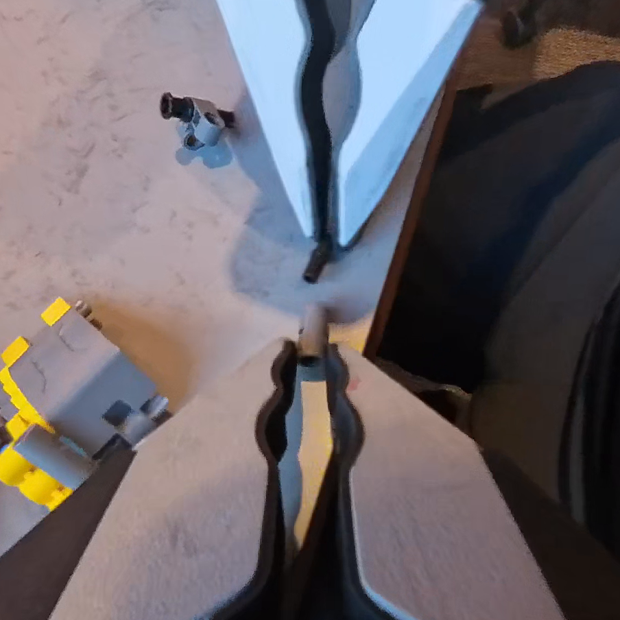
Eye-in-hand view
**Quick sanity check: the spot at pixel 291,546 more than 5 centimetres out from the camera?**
Yes

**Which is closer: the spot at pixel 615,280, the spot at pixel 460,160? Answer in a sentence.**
In the comparison between the spot at pixel 615,280 and the spot at pixel 460,160, the closer to the camera is the spot at pixel 615,280.

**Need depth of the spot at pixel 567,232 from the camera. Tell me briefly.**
The depth of the spot at pixel 567,232 is 27.2 centimetres.

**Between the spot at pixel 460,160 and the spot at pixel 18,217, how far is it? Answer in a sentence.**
From the spot at pixel 18,217 to the spot at pixel 460,160 it is 22.9 centimetres.

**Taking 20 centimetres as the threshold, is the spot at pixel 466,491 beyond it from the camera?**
No

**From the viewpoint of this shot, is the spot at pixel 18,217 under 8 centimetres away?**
No

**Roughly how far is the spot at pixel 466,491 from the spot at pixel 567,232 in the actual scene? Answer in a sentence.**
The real-world distance between the spot at pixel 466,491 and the spot at pixel 567,232 is approximately 22.2 centimetres.

